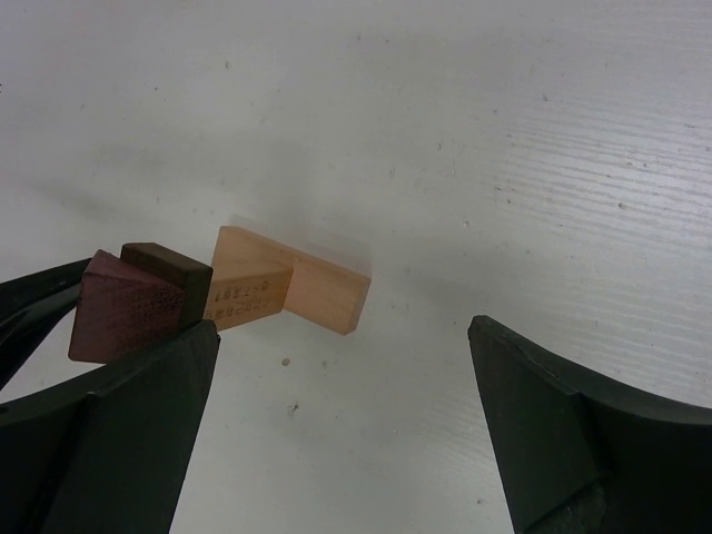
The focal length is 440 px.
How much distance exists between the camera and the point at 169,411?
11.1 centimetres

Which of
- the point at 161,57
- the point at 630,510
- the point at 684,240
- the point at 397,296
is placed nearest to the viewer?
the point at 630,510

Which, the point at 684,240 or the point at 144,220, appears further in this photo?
the point at 144,220

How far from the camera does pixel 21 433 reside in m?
0.064

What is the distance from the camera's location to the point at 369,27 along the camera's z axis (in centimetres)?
21.7

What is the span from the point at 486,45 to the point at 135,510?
21.4cm

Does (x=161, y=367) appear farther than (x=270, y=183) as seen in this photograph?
No

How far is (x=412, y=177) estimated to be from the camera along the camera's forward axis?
21.6 cm

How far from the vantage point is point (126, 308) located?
13.5 cm

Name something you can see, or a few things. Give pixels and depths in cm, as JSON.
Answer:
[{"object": "reddish-brown cube", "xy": [117, 310], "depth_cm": 13.5}, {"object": "tan post", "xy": [250, 292], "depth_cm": 19.5}, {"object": "tan flat bar", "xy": [328, 294], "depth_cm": 22.2}]

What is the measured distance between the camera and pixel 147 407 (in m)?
0.100

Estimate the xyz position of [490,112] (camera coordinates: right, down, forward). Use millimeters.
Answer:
(60, -72, 200)

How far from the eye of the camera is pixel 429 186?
0.698 ft

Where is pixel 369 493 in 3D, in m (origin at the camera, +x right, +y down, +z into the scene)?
(0.006, 0.121, 0.237)

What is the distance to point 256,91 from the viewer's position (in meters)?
0.244

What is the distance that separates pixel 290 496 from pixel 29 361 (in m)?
0.239

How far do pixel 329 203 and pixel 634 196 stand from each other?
0.460ft

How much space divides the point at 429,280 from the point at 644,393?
0.137 meters
